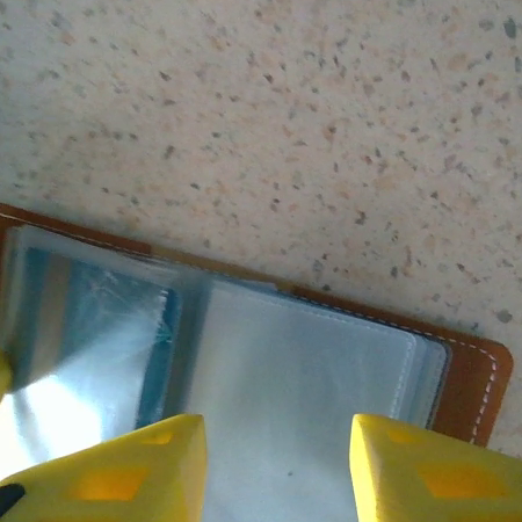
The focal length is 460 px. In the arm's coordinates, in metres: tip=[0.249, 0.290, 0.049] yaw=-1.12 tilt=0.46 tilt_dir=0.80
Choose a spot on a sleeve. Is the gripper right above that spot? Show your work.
Sleeve: pixel (292, 378)
Spot straight below the gripper: (296, 388)
Error right in the picture ≈ -0.002 m
Error up in the picture ≈ 0.003 m
Picture right, in the arm's axes = (cos(yaw), sin(yaw)) = (cos(-1.12), sin(-1.12)) = (0.436, -0.900)
Picture up, in the arm's axes = (-sin(yaw), cos(yaw)) = (0.900, 0.436)
Move = error right * picture right + error up * picture up = -0.002 * (0.436, -0.900) + 0.003 * (0.900, 0.436) = (0.002, 0.003) m
Goal = tip + move = (0.249, 0.290) + (0.002, 0.003) = (0.251, 0.293) m
Length of the move = sqrt(0.002^2 + 0.003^2) = 0.004 m
Lined up (within 0.02 m)? 0.004 < 0.02, so yes
